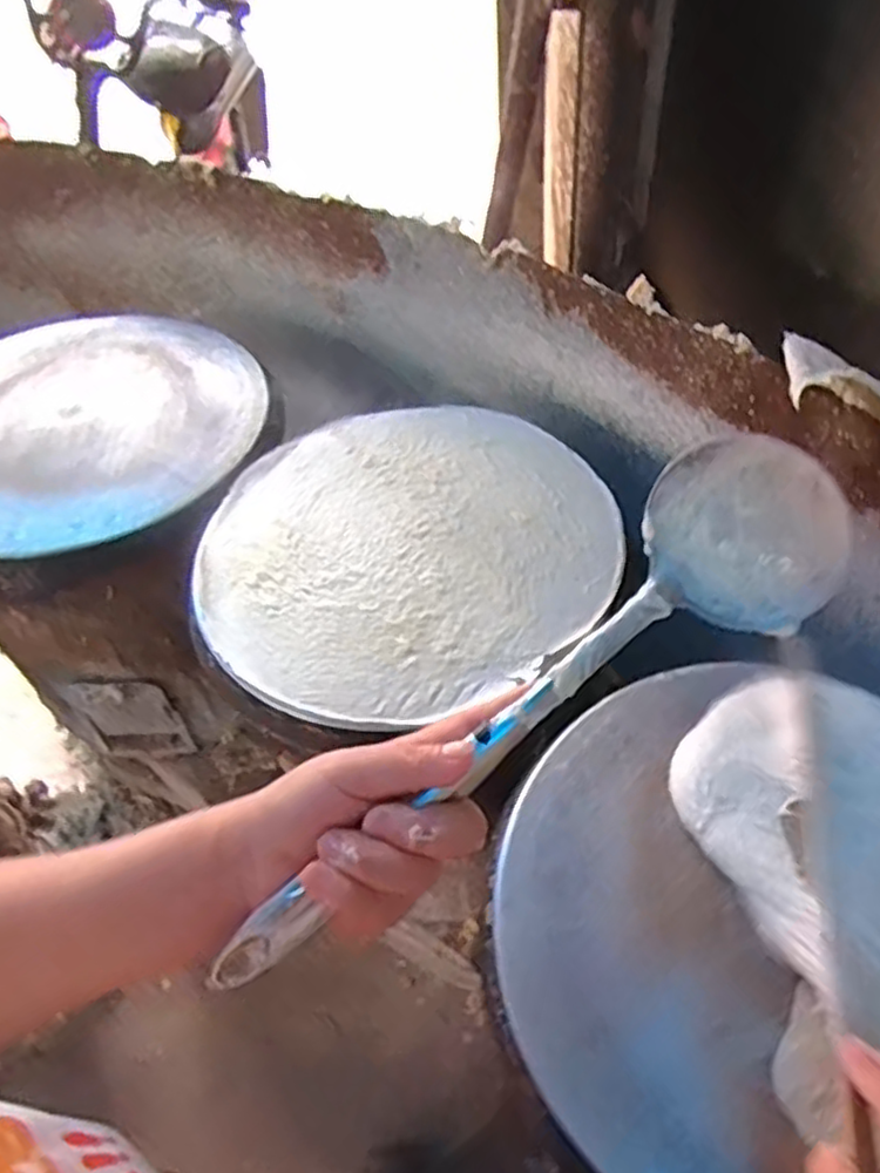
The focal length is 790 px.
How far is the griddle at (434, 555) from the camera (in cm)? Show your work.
Endpoints: (189, 577), (622, 574)
Actual size ≈ 39.0 cm
Size in pixels = √((622 − 189)² + (577 − 574)²) = 433 px
Distance from the camera = focal length × actual size / size in pixels = 790 × 39.0 / 433 = 71.2 cm
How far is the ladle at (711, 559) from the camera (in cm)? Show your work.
Endpoints: (220, 990), (777, 437)
Actual size ≈ 34.7 cm
Size in pixels = √((777 − 220)² + (990 − 437)²) = 785 px
Distance from the camera = focal length × actual size / size in pixels = 790 × 34.7 / 785 = 34.9 cm
